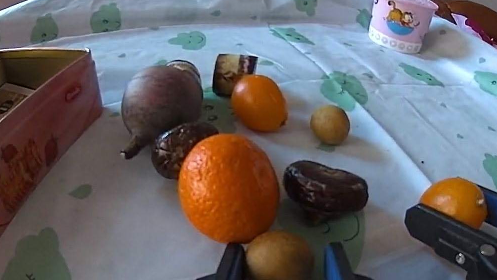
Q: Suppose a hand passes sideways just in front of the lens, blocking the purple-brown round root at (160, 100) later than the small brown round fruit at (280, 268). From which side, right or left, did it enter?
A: right
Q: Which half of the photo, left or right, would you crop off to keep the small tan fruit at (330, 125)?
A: left
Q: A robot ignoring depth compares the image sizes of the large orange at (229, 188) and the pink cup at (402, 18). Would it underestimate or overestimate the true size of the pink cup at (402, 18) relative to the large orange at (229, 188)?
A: underestimate
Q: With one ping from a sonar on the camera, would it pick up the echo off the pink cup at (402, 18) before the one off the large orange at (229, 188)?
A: no
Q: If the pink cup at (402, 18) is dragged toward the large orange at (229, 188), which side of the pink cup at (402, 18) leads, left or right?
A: left
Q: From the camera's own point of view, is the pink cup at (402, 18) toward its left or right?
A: right
